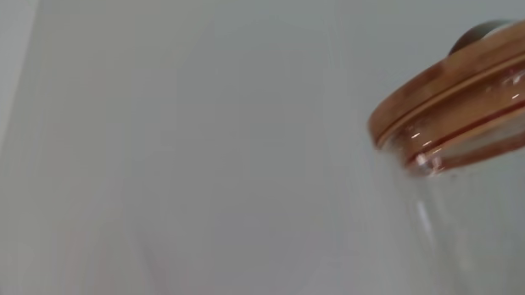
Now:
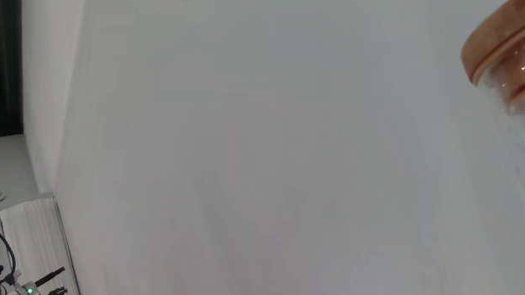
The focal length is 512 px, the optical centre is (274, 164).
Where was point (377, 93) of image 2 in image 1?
[309, 145]
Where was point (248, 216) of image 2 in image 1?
[183, 258]
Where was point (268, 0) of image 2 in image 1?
[211, 53]
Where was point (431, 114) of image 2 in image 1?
[355, 167]
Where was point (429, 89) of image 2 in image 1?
[353, 145]
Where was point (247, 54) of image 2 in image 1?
[189, 101]
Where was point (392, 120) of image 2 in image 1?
[321, 171]
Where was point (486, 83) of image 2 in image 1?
[388, 150]
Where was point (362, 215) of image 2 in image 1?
[293, 259]
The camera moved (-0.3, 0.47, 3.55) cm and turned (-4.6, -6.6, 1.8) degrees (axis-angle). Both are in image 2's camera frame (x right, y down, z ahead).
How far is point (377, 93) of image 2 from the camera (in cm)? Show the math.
Match in image 1: (309, 145)
Lens distortion: small
With the camera's turn undone = (309, 145) rotated by (4.6, 6.6, -1.8) degrees = (368, 101)
Disparity in x = 368 - 377 = -9 px, too small to triangulate
Depth by eye: about 54.8 cm
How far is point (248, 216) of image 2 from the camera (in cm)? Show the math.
Match in image 1: (183, 258)
Lens distortion: small
With the camera's turn undone = (183, 258) rotated by (4.6, 6.6, -1.8) degrees = (246, 217)
Disparity in x = 246 - 248 = -2 px, too small to triangulate
Depth by eye: about 88.0 cm
